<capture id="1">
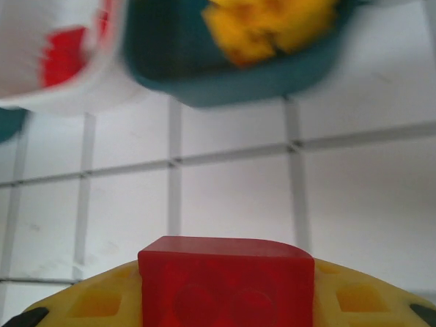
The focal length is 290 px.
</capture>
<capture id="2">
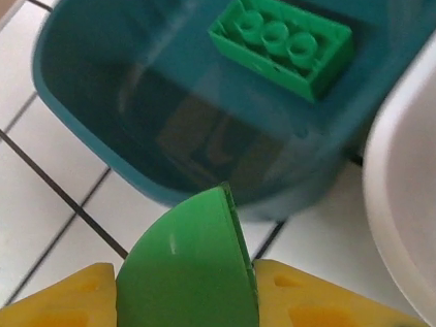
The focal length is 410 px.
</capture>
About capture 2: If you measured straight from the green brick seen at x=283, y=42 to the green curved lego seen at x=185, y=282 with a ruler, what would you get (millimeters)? 142
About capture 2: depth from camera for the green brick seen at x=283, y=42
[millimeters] 195
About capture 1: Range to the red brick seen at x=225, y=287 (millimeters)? 62
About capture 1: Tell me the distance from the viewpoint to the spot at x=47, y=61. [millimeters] 314
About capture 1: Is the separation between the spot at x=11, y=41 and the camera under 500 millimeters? yes
